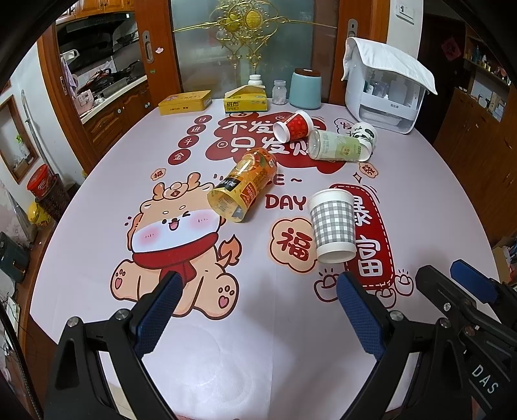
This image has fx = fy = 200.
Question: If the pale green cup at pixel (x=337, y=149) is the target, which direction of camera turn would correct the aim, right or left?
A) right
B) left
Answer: A

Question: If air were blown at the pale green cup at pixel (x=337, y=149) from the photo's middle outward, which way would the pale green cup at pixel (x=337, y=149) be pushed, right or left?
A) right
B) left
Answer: A

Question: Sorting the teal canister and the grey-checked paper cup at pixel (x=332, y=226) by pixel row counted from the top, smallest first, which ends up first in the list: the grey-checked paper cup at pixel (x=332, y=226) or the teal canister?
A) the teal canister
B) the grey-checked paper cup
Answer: A

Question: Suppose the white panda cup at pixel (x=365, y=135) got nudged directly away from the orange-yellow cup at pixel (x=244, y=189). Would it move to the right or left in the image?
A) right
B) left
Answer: A

